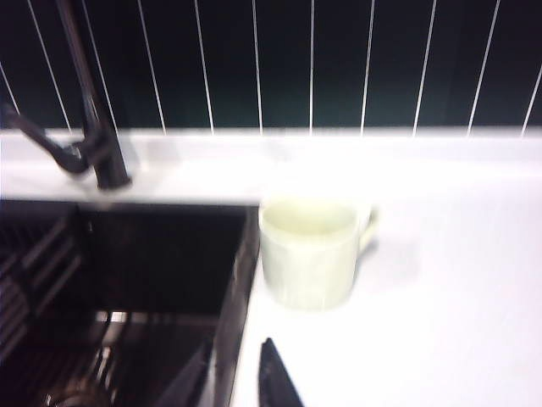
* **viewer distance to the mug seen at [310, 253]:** 315 mm
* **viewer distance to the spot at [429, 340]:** 325 mm
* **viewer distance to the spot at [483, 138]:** 565 mm
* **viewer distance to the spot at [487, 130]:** 575 mm
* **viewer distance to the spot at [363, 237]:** 367 mm
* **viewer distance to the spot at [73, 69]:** 573 mm
